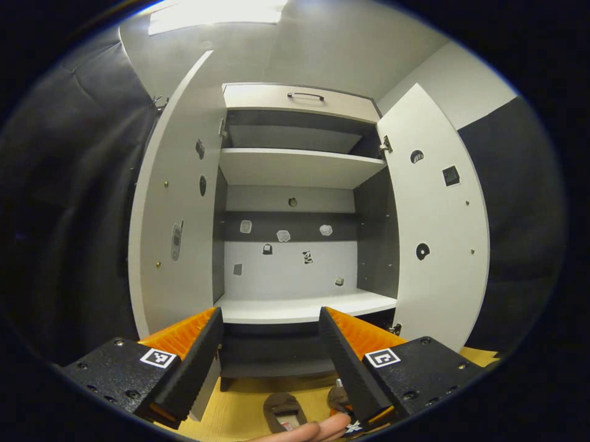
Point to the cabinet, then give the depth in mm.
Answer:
(302, 169), 584 mm

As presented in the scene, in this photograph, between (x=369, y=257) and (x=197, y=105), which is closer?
(x=197, y=105)

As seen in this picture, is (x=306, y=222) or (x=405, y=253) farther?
(x=306, y=222)

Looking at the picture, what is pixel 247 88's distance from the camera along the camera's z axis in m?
0.474

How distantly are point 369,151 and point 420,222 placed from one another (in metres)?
0.344

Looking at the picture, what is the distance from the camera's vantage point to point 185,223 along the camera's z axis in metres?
0.237

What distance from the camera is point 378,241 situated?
58.9cm

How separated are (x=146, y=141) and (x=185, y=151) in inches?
30.38

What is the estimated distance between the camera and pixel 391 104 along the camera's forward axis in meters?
1.603

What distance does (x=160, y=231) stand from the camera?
0.166 m

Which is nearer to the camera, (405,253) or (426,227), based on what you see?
(426,227)

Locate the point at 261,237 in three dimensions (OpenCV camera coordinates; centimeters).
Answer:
(-11.8, 6.6, 68.2)

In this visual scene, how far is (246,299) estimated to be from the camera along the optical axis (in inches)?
21.86

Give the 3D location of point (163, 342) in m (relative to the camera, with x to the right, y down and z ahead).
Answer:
(-0.073, 0.081, 0.073)

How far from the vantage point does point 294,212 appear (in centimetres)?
71.9

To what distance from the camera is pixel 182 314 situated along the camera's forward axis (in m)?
0.200

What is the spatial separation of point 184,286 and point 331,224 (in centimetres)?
59.7

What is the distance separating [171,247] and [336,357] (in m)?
0.207
